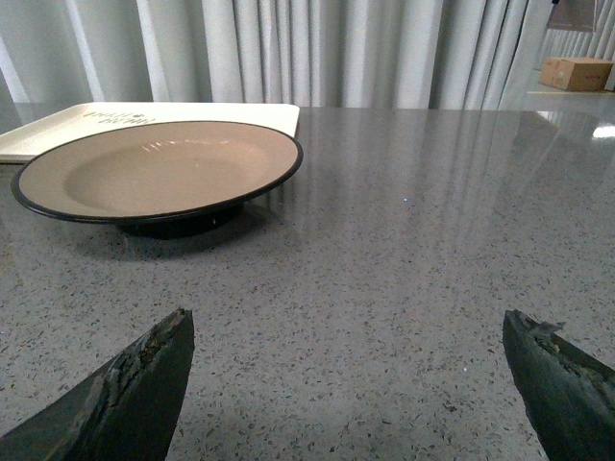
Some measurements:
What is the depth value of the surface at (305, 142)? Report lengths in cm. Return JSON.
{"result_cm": 54.4}
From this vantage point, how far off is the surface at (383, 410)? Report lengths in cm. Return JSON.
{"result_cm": 17.6}
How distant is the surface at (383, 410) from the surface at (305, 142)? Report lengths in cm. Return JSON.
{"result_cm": 42.6}
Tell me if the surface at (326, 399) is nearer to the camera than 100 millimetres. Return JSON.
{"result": false}
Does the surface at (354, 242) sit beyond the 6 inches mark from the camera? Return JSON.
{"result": true}
